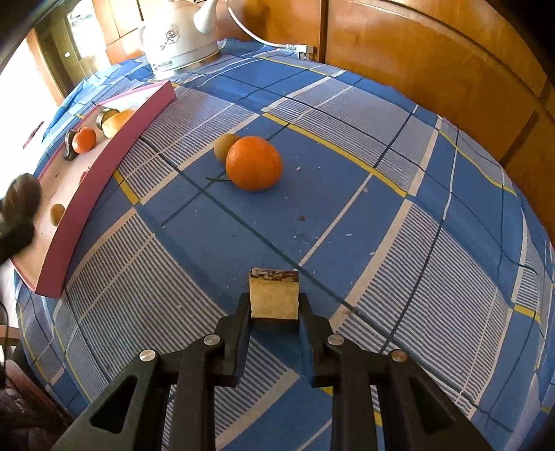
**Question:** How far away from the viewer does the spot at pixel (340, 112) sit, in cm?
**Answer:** ~20.3 centimetres

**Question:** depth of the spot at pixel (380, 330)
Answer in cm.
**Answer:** ~11.5 centimetres

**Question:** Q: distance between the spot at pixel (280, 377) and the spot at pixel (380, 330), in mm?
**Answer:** ~68 millimetres

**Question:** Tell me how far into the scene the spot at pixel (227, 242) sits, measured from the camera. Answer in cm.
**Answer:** ~14.2 centimetres

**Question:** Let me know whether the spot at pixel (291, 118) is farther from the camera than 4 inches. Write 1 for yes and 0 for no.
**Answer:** 1

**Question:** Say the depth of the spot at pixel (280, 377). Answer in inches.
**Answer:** ~4.2 inches

